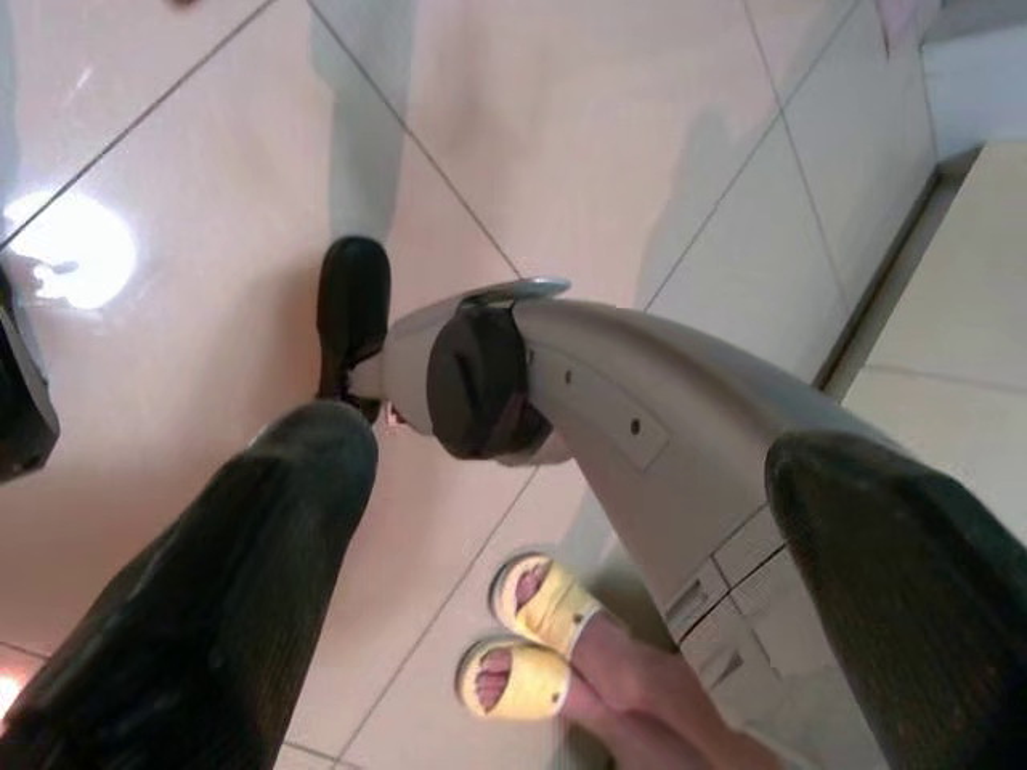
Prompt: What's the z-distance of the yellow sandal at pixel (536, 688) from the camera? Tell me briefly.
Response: Roughly 32.2 inches from the viewpoint.

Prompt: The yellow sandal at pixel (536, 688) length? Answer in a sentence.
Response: I make the yellow sandal at pixel (536, 688) about 5.6 inches.

